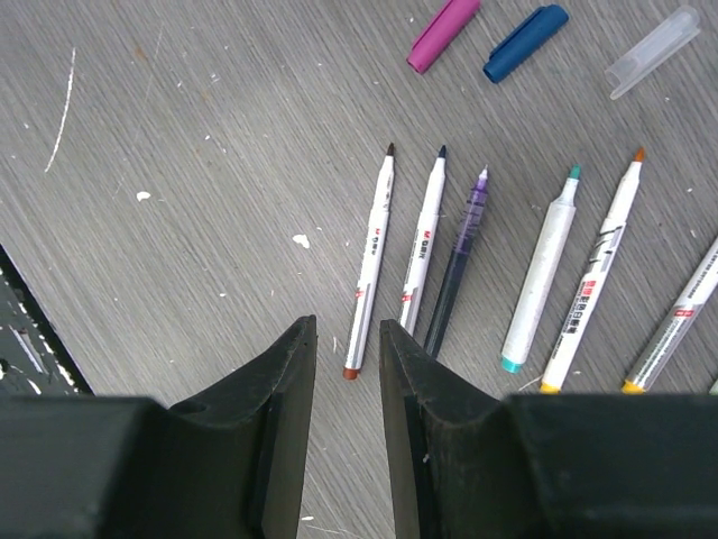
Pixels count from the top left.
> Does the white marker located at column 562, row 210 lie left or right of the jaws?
right
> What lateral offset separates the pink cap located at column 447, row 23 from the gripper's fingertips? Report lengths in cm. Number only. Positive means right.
+4.8
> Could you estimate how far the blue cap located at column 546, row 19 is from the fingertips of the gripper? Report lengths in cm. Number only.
17.6
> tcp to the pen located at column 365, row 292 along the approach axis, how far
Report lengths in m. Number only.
0.068
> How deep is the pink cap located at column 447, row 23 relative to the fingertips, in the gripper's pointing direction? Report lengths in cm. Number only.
15.0
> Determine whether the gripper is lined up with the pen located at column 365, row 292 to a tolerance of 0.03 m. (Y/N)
N
